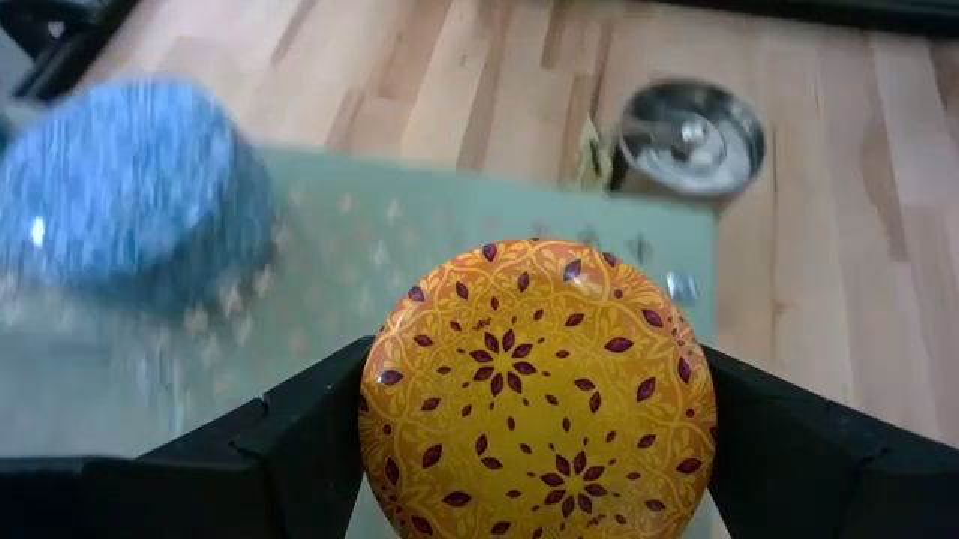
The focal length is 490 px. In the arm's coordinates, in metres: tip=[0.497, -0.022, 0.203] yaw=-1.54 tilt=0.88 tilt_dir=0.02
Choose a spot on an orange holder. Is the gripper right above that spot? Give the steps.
Orange holder: at (535, 393)
Spot straight below the gripper: (528, 357)
Error right in the picture ≈ -0.001 m
Error up in the picture ≈ -0.015 m
Picture right, in the arm's axes = (cos(yaw), sin(yaw)) = (cos(-1.54), sin(-1.54)) = (0.031, -1.000)
Picture up, in the arm's axes = (-sin(yaw), cos(yaw)) = (1.000, 0.031)
Move = error right × picture right + error up × picture up = -0.001 × (0.031, -1.000) + (-0.015) × (1.000, 0.031) = (-0.015, 0.001) m
Goal = tip + move = (0.497, -0.022) + (-0.015, 0.001) = (0.482, -0.021) m
Distance to move = √((-0.015)² + 0.001²) = 0.015 m
Lined up (within 0.02 m)? 0.015 < 0.02, so yes
